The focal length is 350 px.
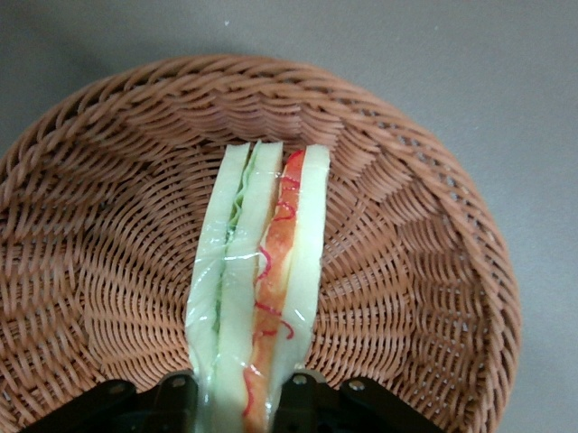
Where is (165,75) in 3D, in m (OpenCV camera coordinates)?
(-0.056, -0.065, 0.156)

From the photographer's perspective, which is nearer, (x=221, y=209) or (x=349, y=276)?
(x=221, y=209)

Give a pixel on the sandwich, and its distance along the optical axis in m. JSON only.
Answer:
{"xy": [263, 289], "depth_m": 0.141}

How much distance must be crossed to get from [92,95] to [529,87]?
0.231 meters

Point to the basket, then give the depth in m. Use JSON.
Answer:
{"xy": [109, 234], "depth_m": 0.218}

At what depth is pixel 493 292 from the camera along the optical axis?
0.163m

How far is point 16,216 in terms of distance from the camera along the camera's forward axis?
18.2cm

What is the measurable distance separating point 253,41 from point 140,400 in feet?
0.611

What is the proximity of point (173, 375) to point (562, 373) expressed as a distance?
0.844 feet

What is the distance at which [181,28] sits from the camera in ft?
0.661

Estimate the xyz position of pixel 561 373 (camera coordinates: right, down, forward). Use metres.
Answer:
(0.183, 0.104, 0.237)

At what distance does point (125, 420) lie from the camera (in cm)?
11.1

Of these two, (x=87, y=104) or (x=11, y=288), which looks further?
(x=11, y=288)

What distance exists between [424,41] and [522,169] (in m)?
0.096

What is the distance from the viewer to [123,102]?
157 mm

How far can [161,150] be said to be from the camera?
20.1 centimetres

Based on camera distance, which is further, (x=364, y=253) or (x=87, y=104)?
(x=364, y=253)

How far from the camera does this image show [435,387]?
20.4cm

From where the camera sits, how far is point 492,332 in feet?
0.554
